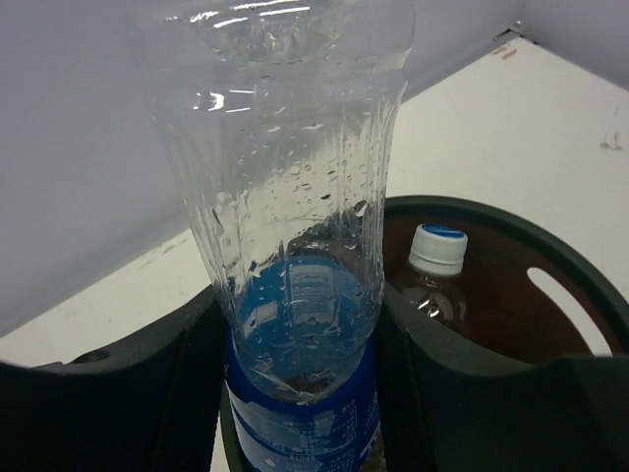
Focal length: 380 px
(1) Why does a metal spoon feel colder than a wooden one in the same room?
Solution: Metal conducts heat away from your hand faster than wood does.
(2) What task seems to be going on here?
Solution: The gripper seems to be putting a plastic bottle into a container or taking one out.
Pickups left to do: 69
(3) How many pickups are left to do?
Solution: 69 pickups
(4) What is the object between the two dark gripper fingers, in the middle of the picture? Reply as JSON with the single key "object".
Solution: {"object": "clear plastic bottle with a blue label"}
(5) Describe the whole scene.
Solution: A dark gripper holds a clear plastic bottle with a blue label, and there are water drops on the bottle. Behind it is a dark, round-rimmed container with a white-capped bottle inside. The container is on a pale surface next to a plain grey wall.
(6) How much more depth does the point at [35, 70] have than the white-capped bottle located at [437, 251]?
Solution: 16.5 centimetres
